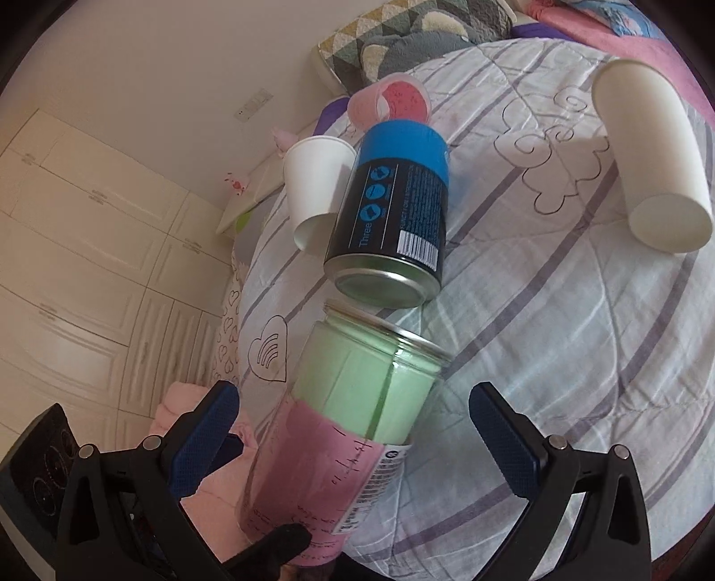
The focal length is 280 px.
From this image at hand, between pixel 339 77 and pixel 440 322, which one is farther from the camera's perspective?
pixel 339 77

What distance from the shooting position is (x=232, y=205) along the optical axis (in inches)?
57.64

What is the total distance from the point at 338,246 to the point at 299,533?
0.440 ft

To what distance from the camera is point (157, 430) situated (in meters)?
0.96

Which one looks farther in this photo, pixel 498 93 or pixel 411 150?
pixel 498 93

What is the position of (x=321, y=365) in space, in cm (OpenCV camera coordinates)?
(-1.2, 2.2, 10.1)

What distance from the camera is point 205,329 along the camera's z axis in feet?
5.60

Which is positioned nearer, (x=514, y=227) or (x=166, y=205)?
(x=514, y=227)

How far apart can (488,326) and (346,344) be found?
0.256 ft

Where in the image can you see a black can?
[393,210]

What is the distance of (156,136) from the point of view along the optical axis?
1.16 meters

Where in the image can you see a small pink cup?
[393,101]

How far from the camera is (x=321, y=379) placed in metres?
0.10

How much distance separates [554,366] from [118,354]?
6.216 feet

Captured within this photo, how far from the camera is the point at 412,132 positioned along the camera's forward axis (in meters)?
0.14

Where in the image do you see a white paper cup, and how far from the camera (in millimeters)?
[313,174], 196 millimeters

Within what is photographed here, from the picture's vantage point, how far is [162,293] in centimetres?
148.7

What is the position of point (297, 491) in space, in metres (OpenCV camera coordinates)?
(-0.023, 0.076, 0.094)

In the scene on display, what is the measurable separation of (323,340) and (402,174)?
96 mm

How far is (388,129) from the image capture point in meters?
0.15
